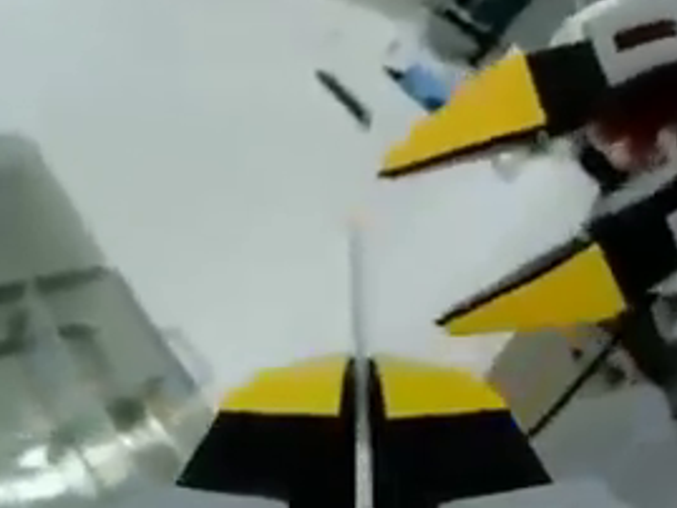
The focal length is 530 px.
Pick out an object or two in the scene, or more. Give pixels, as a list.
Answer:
- thin white divider [356,298]

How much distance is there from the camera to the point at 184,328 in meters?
0.329

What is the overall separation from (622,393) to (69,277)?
0.337m

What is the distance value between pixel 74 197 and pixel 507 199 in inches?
28.77

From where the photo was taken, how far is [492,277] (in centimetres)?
64.0

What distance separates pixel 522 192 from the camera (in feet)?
3.199

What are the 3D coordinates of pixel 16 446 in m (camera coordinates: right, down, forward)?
(-0.150, 0.101, 0.210)

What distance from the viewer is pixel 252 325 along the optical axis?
0.368 metres

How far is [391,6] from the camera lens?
1504mm

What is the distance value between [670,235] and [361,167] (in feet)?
1.736

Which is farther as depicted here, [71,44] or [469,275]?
[469,275]

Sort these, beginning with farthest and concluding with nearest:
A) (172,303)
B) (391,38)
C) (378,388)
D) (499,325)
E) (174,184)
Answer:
(391,38) > (174,184) > (172,303) > (499,325) > (378,388)

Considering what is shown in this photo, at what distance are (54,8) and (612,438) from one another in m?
0.616

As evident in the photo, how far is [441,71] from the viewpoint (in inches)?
49.52

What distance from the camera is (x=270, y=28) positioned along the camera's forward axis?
0.800 meters

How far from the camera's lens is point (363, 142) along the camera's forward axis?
0.703 m

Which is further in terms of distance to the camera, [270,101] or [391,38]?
[391,38]

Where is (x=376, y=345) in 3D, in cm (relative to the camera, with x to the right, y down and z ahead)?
(3.0, 7.5, 42.9)
